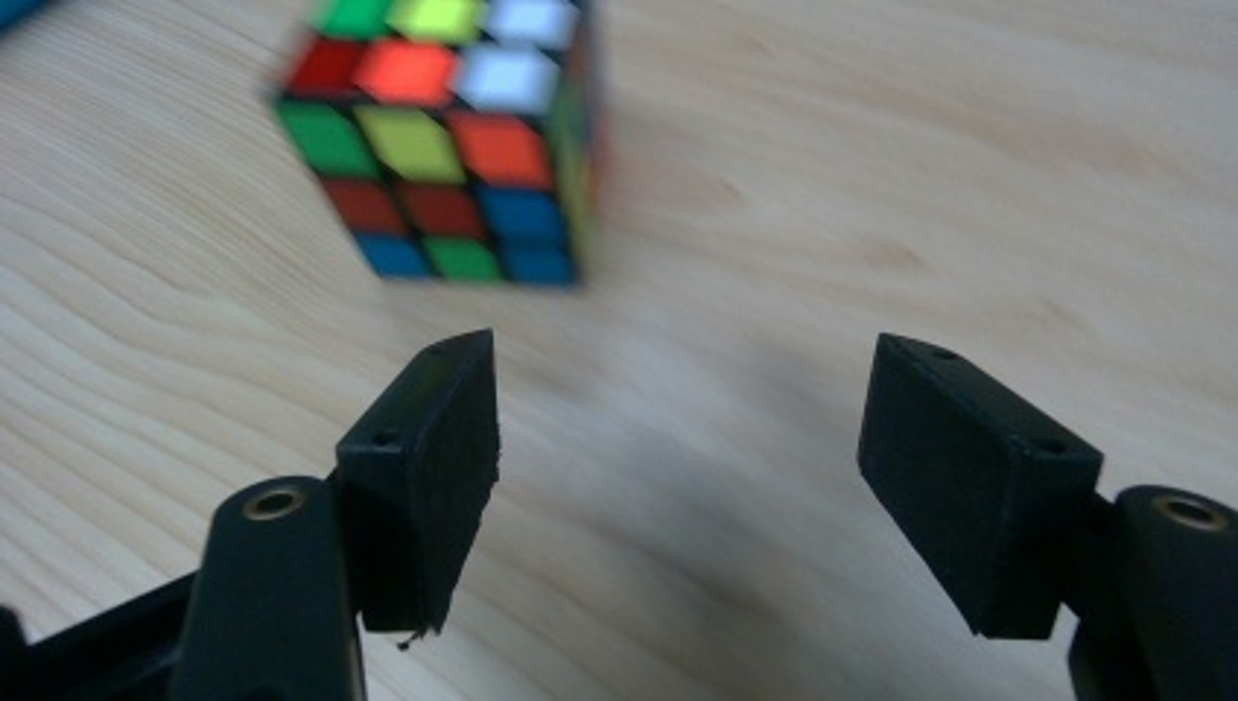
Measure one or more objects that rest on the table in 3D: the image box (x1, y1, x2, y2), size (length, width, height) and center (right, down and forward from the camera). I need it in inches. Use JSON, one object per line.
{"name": "blue object", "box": [479, 187, 566, 245], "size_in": [0.7, 0.1, 1.3], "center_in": [-0.8, -0.9, 5.8]}
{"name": "blue object", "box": [356, 234, 432, 277], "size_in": [0.5, 0.1, 0.7], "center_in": [-2.2, -0.9, 6.2]}

